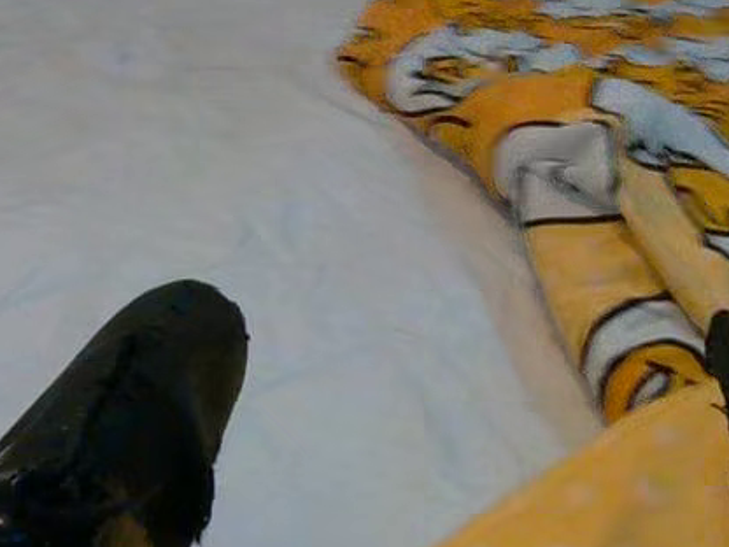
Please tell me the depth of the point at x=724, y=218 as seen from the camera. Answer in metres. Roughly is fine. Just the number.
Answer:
0.40
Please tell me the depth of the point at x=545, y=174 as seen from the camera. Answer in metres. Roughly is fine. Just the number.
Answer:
0.43
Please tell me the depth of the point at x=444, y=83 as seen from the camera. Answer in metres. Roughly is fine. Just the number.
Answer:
0.60
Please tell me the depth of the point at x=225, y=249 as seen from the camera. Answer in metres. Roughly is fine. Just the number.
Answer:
0.48
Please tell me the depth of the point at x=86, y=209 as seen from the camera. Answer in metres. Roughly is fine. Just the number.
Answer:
0.52
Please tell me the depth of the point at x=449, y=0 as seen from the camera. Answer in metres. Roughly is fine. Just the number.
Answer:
0.97
